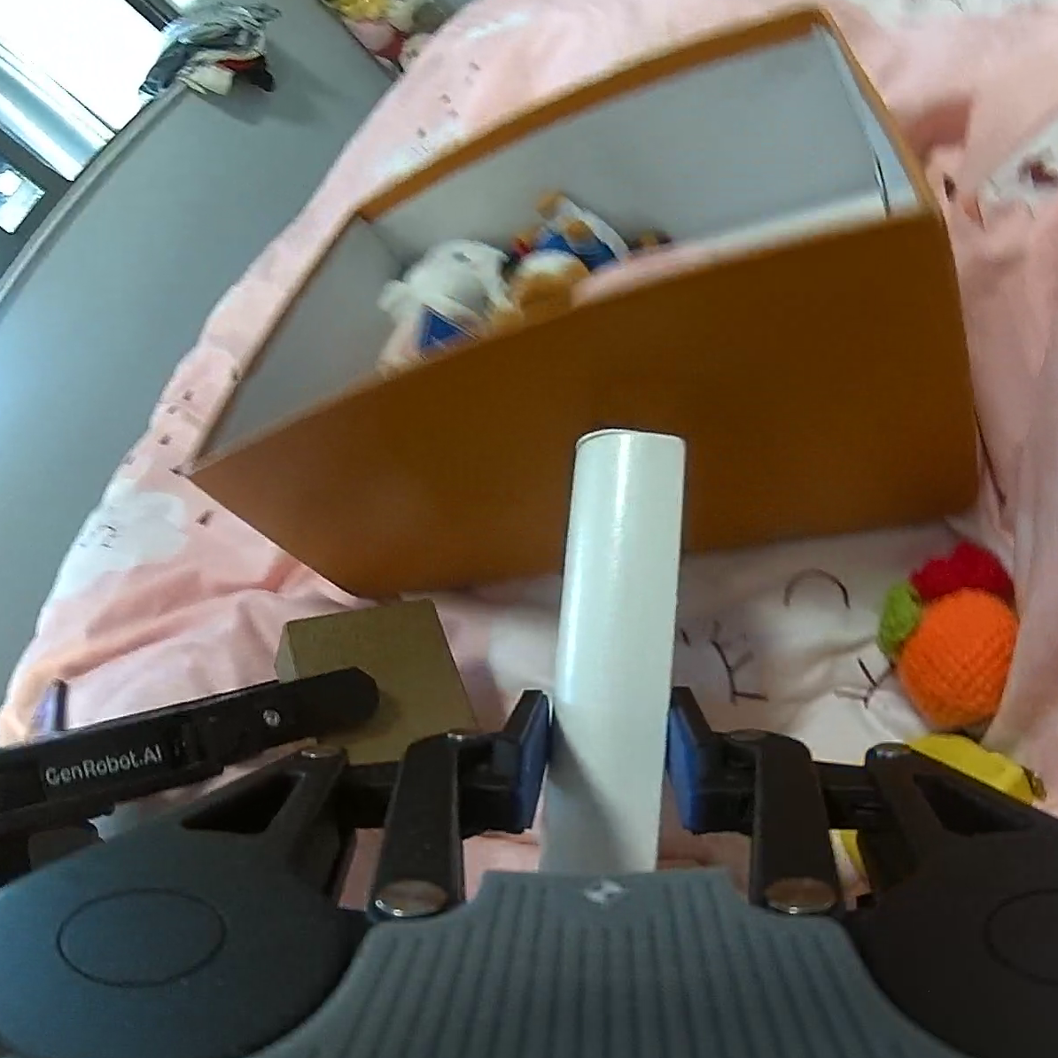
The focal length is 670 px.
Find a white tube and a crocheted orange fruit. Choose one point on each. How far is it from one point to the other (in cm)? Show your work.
White tube: at (616, 643), depth ≈ 12.9 cm
Crocheted orange fruit: at (957, 652), depth ≈ 17.3 cm
Gap in the image plane ≈ 10.0 cm
Depth gap = 17.3 − 12.9 = 4.4 cm
Total distance = √(gap in the image plane² + depth gap²) = √(10.0² + 4.4²) = 10.9 cm
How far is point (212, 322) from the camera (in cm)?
62.1
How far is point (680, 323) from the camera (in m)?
0.156
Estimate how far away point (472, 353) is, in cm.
17.4
